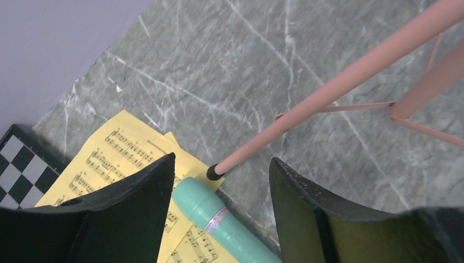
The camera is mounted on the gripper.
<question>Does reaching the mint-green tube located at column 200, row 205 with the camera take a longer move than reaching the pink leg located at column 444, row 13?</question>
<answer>yes</answer>
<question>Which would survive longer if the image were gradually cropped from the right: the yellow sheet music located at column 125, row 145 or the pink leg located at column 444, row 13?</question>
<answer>the yellow sheet music</answer>
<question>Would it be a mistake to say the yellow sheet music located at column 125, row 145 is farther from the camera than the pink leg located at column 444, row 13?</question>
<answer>no</answer>
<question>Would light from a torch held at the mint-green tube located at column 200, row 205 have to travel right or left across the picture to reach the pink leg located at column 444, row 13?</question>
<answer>right</answer>
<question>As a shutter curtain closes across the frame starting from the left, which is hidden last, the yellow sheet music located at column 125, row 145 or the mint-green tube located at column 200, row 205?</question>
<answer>the mint-green tube</answer>
